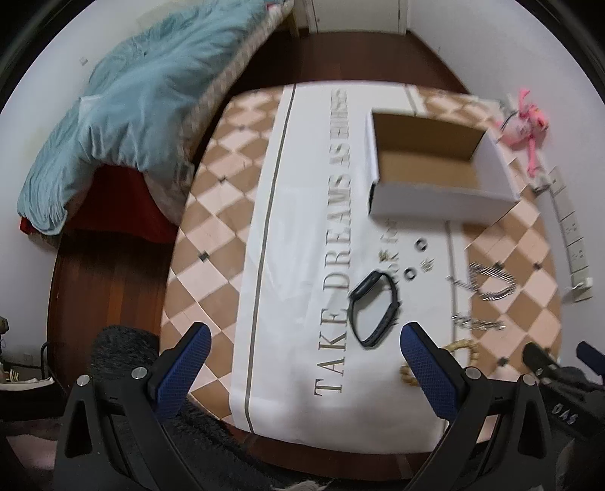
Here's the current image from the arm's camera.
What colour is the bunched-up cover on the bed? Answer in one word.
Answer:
Blue
Please compute the straight-line distance between the black smartwatch located at x=373, y=308 and the white table runner located at x=302, y=234. Round it. Say it as you would aloud.
Answer:
Twelve centimetres.
Depth to the open white cardboard box located at x=434, y=196, please. Round it. Say it as you would aloud.
Answer:
Twenty centimetres.
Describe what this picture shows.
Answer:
A robot's grippers are over a table in a bedroom, with an open box, a wristband and several pieces of jewellery laid out on a printed cloth.
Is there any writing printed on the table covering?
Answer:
Yes, there is.
Check the photo: how much farther is the white table runner located at x=302, y=234 than the black smartwatch located at x=373, y=308? Round it. Say it as you would aloud.
Answer:
Four centimetres.
So how far away from us is point x=463, y=346 in this picture? Round it. Say it as you would aloud.
Answer:
Twenty centimetres.
